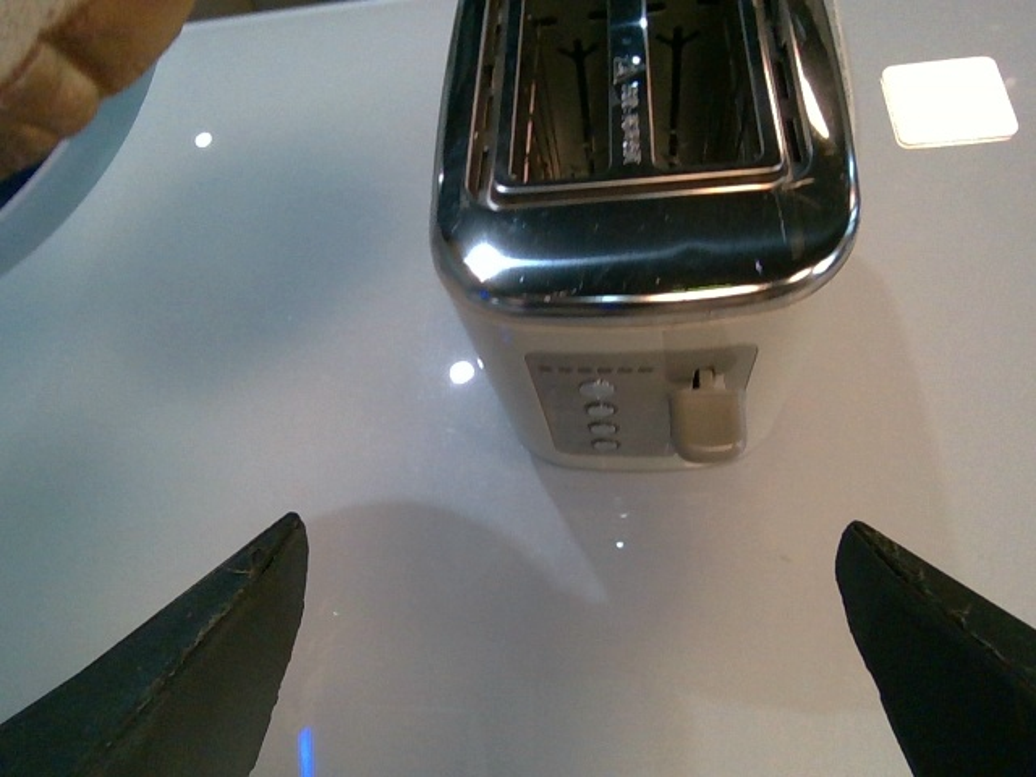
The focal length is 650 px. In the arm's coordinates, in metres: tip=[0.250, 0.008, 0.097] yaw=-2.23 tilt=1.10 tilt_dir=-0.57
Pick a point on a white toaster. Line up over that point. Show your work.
White toaster: at (640, 275)
Where the gripper would land: (614, 722)
Gap right in the image ≈ 0.020 m
Gap up in the image ≈ 0.108 m
Image right, in the arm's axes = (cos(yaw), sin(yaw)) = (cos(-2.23), sin(-2.23)) = (-0.612, -0.790)
Image up, in the arm's axes = (-sin(yaw), cos(yaw)) = (0.790, -0.612)
Move = gap right × image right + gap up × image up = 0.020 × (-0.612, -0.790) + 0.108 × (0.790, -0.612) = (0.073, -0.082) m
Target = tip + move = (0.250, 0.008) + (0.073, -0.082) = (0.323, -0.074) m
Length of the move = √(0.073² + (-0.082)²) = 0.110 m
Already lined up (within 0.02 m)? 0.110 ≥ 0.02, so no
